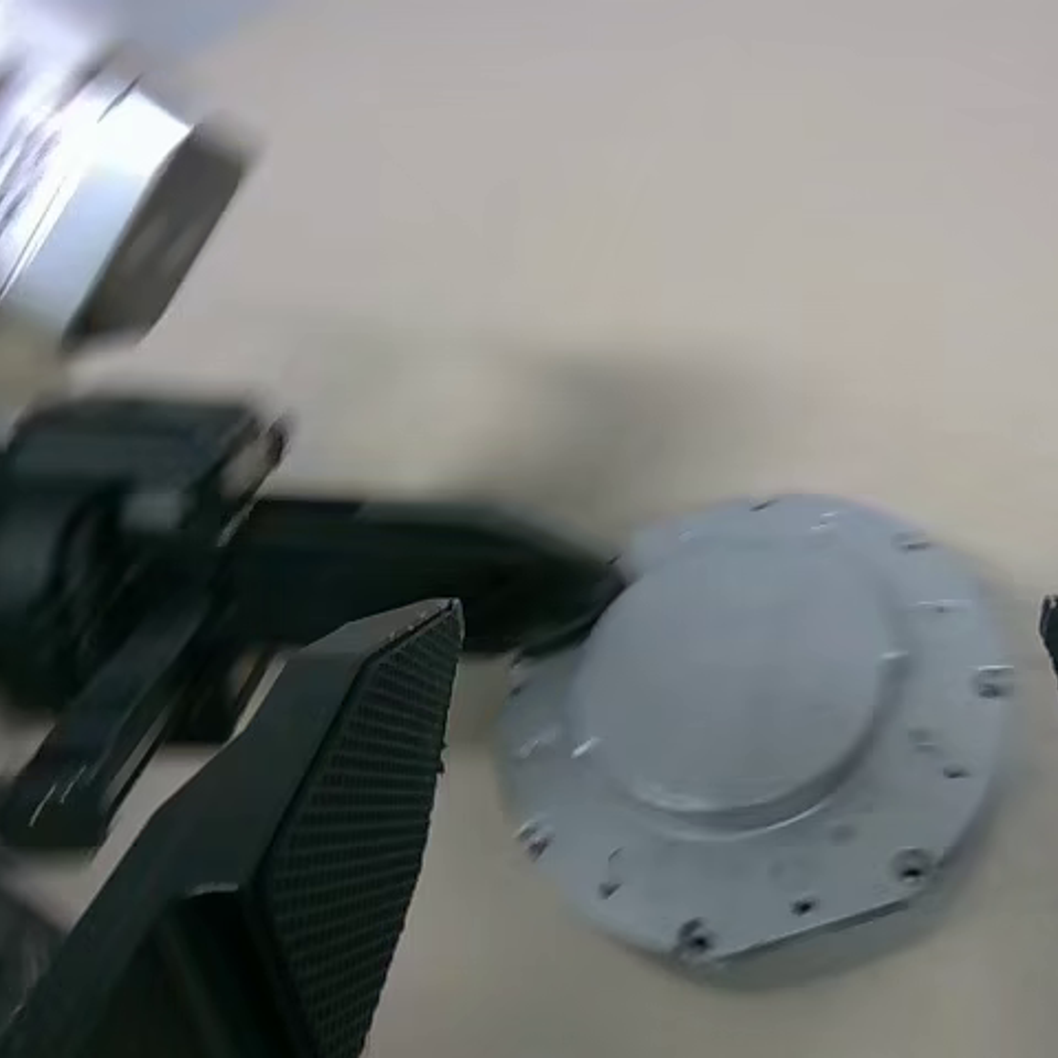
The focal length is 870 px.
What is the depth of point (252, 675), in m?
0.16
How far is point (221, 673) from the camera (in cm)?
15.4
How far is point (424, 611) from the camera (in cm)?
9.4
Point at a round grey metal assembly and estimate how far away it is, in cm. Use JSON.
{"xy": [746, 772], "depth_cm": 14.9}
